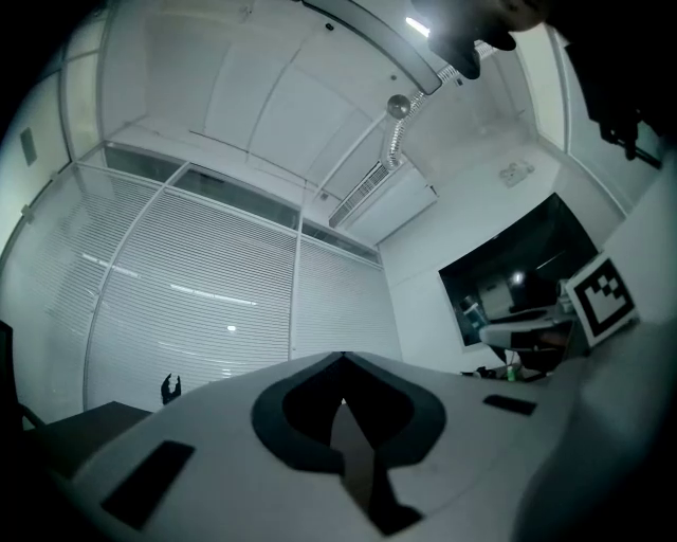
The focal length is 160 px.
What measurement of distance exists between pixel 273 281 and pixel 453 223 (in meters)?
1.908

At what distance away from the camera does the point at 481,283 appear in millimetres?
1041

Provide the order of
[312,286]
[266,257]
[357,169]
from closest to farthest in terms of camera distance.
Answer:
[266,257] < [312,286] < [357,169]

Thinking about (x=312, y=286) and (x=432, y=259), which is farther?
(x=432, y=259)

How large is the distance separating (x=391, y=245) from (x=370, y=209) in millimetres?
697

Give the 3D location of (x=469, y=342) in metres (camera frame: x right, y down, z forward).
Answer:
(1.042, 0.580, 1.030)

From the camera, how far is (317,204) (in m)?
1.947

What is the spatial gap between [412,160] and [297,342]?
8.088 feet

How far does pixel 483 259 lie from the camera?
3.438ft

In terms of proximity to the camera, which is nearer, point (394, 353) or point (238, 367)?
point (238, 367)

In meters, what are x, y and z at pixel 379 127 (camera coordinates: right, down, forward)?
(0.447, -1.683, 1.466)

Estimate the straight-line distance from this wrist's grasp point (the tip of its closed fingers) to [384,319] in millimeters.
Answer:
1800

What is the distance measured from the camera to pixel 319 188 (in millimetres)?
1651

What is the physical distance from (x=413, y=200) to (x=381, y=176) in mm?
485

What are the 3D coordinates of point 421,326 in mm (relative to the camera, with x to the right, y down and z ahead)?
(877, 603, 1581)

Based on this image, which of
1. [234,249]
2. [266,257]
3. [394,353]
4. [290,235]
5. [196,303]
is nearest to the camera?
[196,303]

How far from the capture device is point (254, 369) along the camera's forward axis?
0.816 metres

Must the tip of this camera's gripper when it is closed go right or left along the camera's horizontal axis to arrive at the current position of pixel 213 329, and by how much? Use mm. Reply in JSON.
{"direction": "left", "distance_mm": 766}

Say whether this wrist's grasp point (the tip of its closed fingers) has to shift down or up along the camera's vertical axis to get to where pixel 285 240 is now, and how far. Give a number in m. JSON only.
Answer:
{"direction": "up", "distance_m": 0.336}

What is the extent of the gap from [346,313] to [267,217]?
120.9 cm

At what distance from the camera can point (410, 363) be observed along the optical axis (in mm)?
1544

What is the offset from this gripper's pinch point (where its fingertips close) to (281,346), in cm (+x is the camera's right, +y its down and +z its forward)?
(-41.1, 46.3, 88.7)

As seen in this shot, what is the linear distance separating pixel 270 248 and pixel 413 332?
5.600 feet

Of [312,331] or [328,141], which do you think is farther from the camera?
[328,141]

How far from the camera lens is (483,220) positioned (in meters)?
1.247

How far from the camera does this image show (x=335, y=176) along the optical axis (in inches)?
81.17

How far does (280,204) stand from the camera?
64.33 inches
